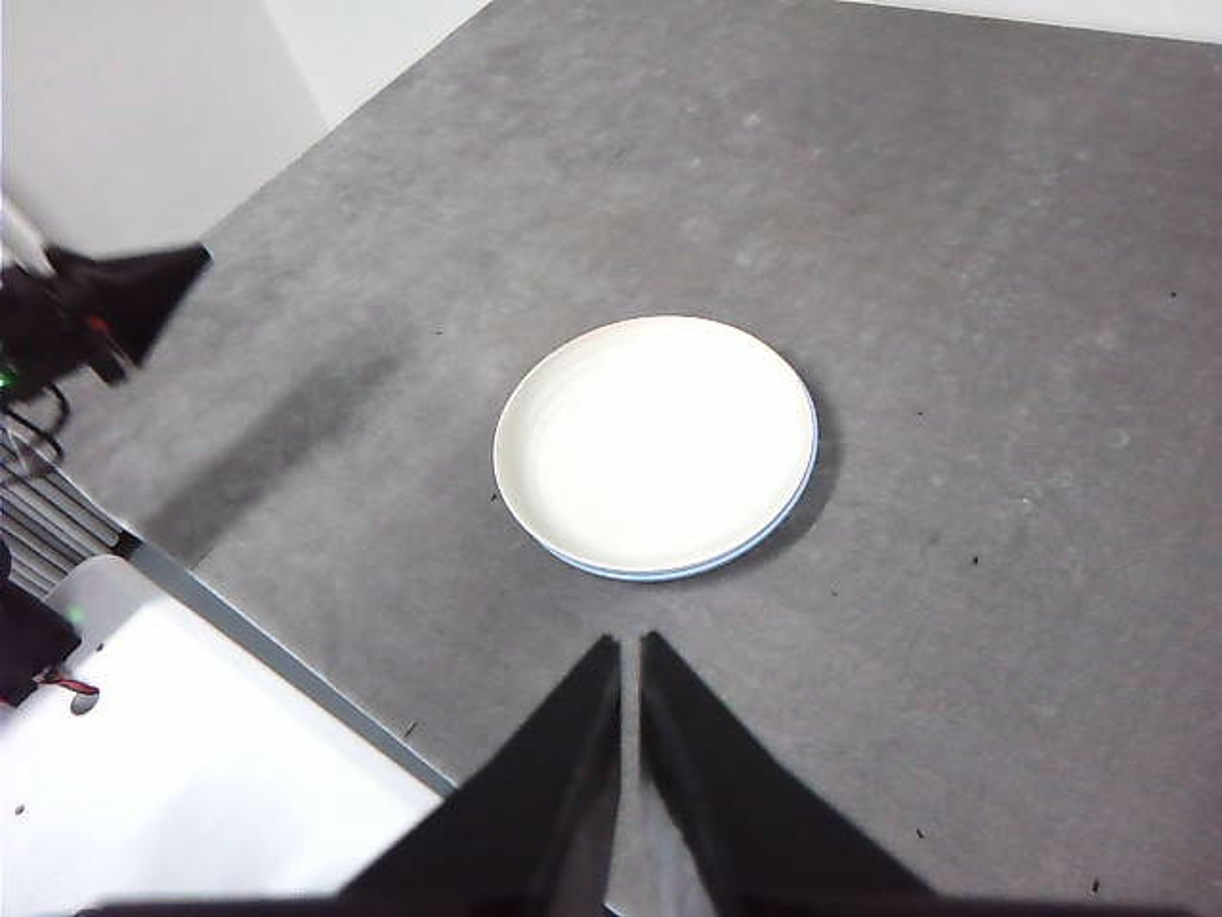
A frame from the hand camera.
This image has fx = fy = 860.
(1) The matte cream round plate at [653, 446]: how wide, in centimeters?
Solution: Maybe 19.4 centimeters.
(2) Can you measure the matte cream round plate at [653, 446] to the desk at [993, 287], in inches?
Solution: Around 10.1 inches.
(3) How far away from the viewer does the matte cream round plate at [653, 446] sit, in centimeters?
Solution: That's 55.4 centimeters.
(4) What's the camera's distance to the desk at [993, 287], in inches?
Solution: 23.0 inches, roughly.
